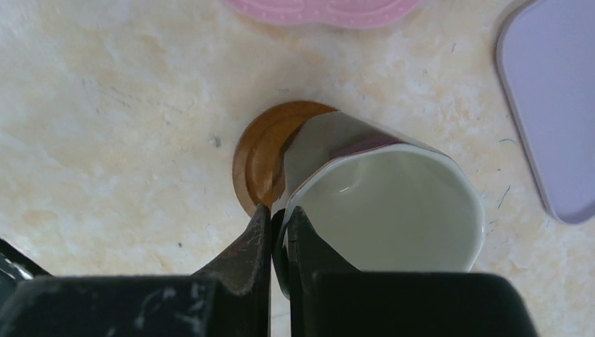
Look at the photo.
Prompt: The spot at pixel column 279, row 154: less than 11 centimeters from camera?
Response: no

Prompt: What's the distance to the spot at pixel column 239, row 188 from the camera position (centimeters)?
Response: 25.9 centimeters

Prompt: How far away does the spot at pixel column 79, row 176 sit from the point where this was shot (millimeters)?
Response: 241 millimeters

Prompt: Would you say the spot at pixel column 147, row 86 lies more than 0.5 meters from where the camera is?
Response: no

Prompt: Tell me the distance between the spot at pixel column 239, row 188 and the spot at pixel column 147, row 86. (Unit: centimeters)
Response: 10.0 centimeters

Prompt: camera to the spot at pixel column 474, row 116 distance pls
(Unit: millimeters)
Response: 290 millimeters

